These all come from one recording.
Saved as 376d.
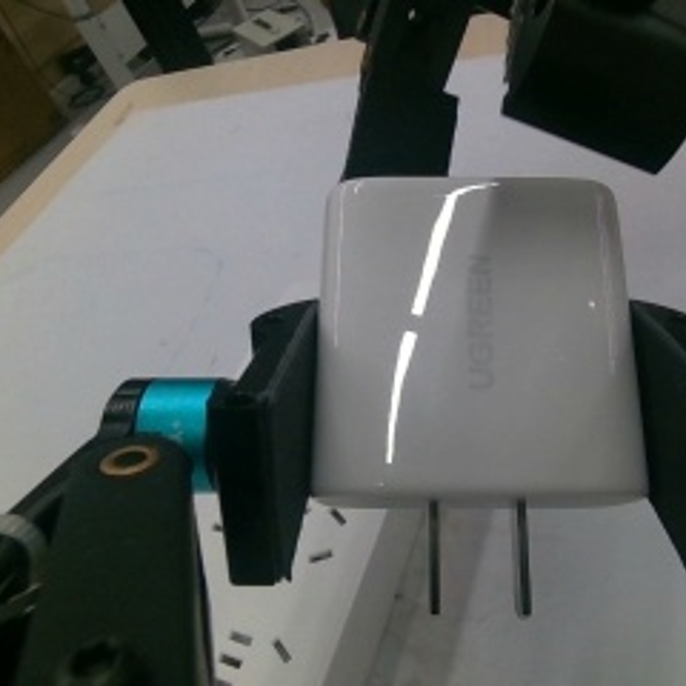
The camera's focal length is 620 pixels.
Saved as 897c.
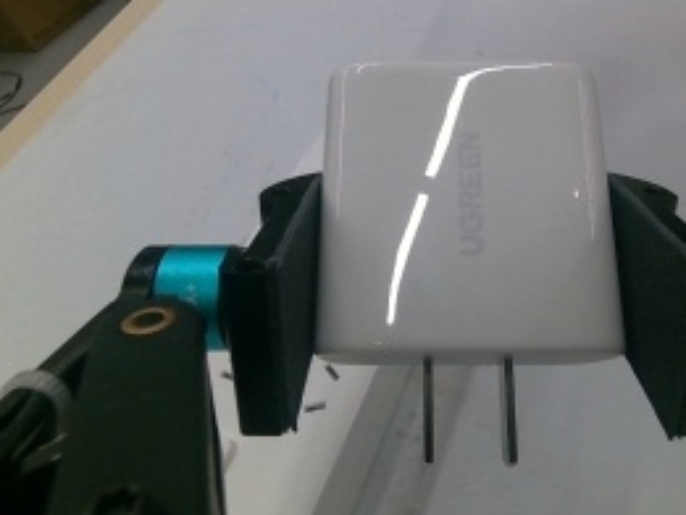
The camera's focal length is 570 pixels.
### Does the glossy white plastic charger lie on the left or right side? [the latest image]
right

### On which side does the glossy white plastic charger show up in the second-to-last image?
right

